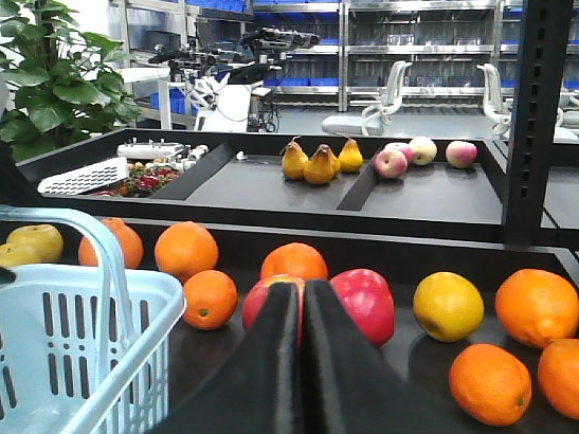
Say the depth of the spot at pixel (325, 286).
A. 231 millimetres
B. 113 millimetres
B. 113 millimetres
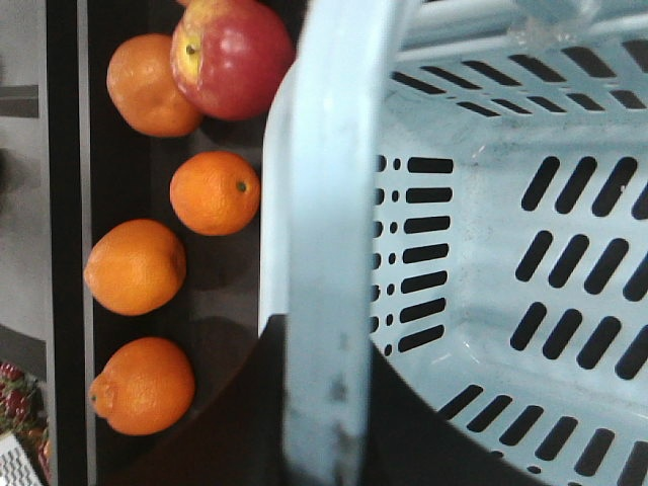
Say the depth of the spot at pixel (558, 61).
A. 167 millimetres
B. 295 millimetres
A. 167 millimetres
